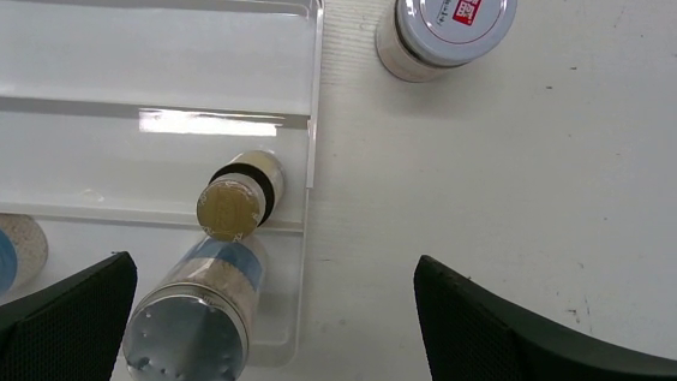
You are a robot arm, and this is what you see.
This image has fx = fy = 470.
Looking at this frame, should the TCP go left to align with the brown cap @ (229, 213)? yes
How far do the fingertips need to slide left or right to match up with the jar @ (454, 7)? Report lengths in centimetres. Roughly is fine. Around 9 centimetres right.
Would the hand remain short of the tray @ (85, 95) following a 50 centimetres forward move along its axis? no
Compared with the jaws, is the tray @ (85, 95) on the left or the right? Hmm, left.
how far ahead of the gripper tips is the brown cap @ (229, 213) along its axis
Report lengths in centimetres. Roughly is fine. I'd say 5 centimetres.
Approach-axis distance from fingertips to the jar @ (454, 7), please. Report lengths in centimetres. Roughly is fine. Approximately 16 centimetres.
